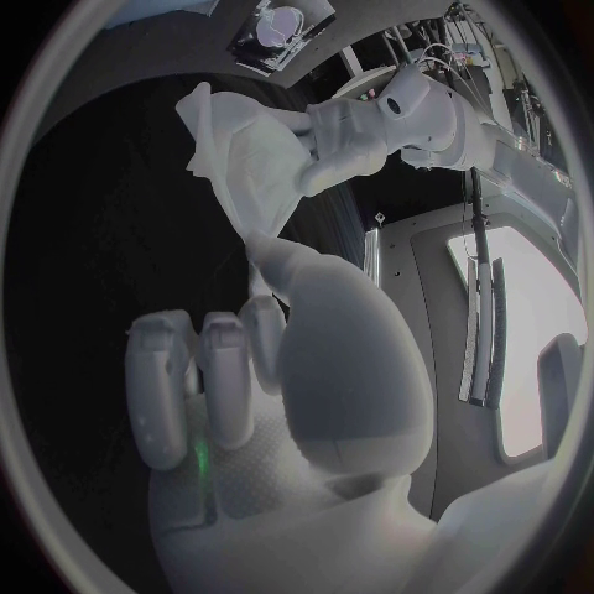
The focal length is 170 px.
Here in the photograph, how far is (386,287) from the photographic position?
2.180 meters
